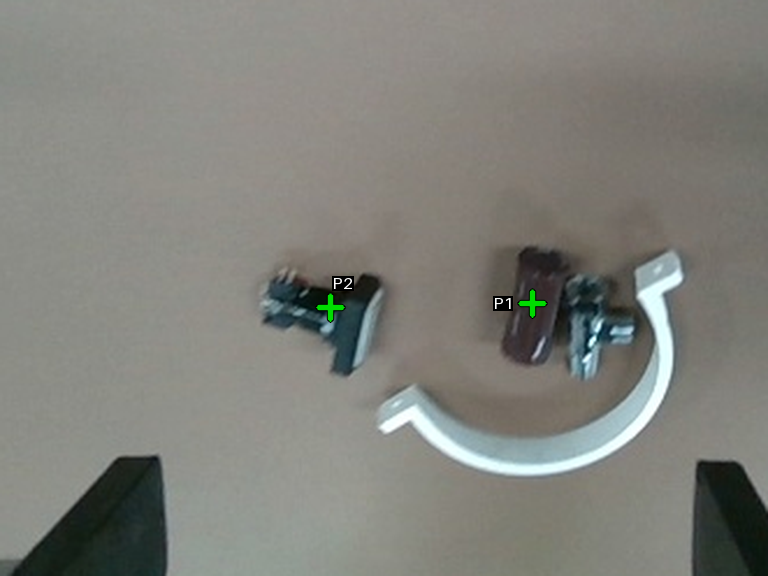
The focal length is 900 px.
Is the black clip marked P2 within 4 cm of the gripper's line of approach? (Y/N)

N

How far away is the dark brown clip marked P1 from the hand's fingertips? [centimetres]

approx. 33.3 cm

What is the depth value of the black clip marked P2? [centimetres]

approx. 50.6 cm

